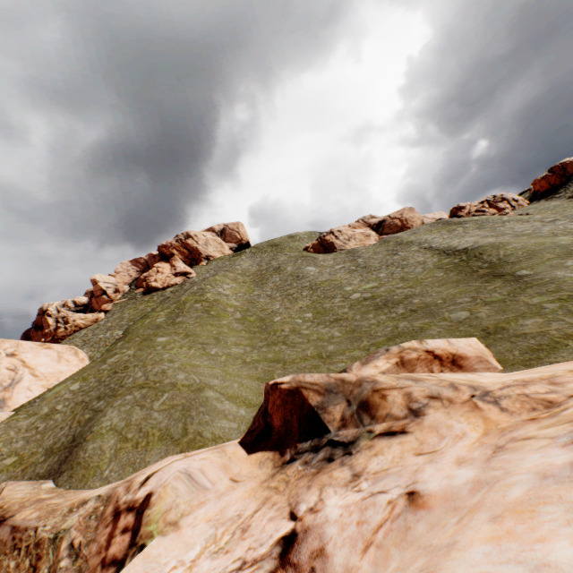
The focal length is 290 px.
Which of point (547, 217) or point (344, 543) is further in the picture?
point (547, 217)

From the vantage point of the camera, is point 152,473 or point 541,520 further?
point 152,473

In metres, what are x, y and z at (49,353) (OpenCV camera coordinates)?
(-22.39, 6.31, 27.09)

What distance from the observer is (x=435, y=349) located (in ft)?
43.5

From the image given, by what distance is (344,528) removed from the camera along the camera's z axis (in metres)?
5.27

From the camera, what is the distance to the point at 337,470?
24.7 ft

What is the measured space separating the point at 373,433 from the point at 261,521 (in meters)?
3.76

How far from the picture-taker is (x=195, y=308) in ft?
114

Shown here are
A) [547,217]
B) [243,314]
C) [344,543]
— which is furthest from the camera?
[547,217]

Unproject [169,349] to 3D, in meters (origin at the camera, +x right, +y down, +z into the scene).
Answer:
(-9.46, 5.11, 23.20)

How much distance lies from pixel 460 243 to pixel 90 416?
122 feet

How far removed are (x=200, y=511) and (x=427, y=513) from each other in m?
6.57

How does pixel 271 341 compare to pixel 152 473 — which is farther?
pixel 271 341

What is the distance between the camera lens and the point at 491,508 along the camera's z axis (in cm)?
326

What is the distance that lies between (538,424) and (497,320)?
13378mm

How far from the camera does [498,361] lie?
13461 mm

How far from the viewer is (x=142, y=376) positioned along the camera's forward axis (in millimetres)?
18859

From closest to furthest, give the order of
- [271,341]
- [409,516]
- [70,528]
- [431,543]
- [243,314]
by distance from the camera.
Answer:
[431,543]
[409,516]
[70,528]
[271,341]
[243,314]

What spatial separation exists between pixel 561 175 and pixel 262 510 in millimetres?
70982

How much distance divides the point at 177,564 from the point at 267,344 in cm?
1921

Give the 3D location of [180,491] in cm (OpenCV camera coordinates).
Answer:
(-316, 612, 854)

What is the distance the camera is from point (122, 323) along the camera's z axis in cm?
5353

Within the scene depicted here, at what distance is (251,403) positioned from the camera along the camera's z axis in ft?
52.2
